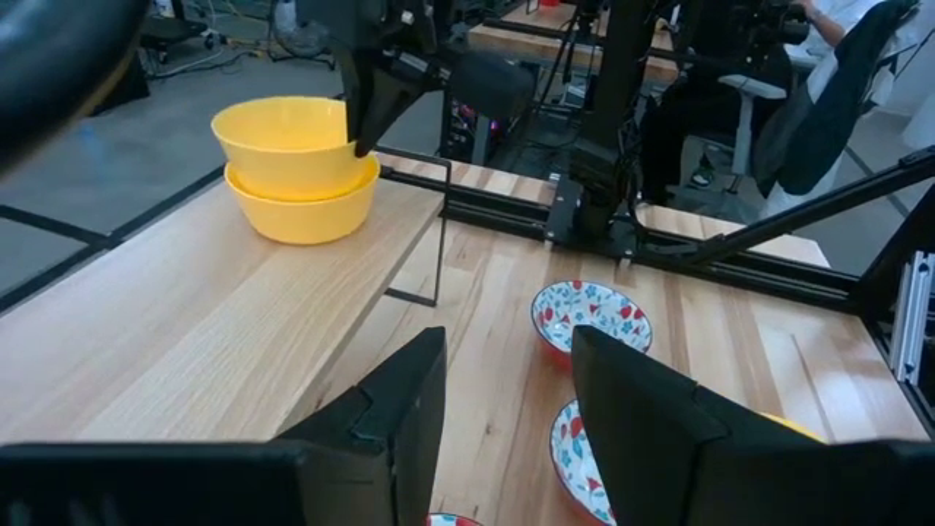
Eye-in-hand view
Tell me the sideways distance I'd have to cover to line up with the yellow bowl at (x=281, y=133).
Left by 0.172 m
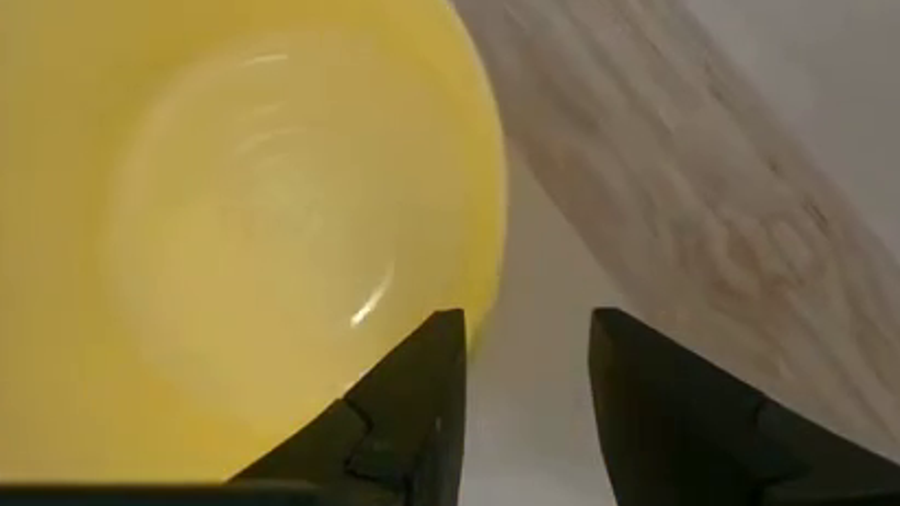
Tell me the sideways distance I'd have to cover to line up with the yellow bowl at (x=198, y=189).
Left by 0.069 m
